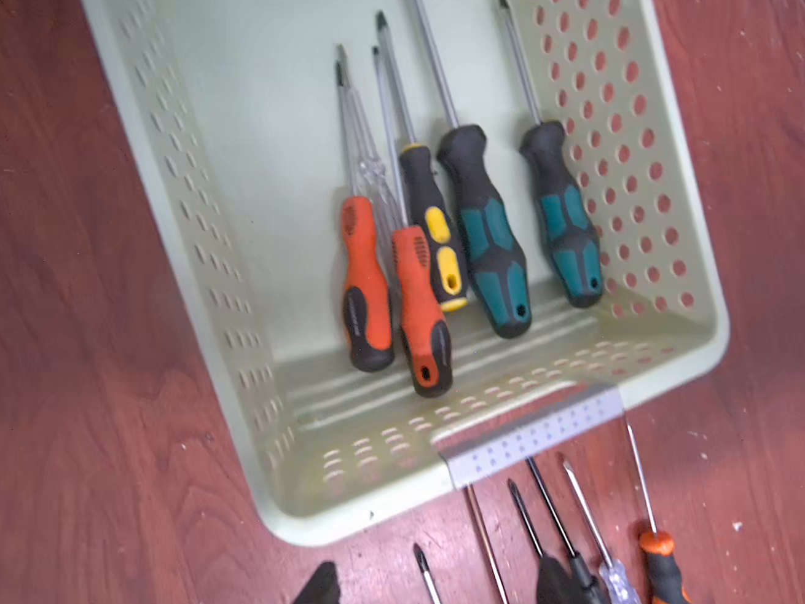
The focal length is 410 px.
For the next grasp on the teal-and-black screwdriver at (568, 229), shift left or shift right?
Right.

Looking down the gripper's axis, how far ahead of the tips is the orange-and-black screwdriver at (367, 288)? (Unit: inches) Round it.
5 in.

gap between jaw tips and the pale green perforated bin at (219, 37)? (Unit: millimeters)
256 mm.

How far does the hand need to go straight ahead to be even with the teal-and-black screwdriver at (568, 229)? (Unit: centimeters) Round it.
17 cm.

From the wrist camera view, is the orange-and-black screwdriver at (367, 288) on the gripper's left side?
Yes.

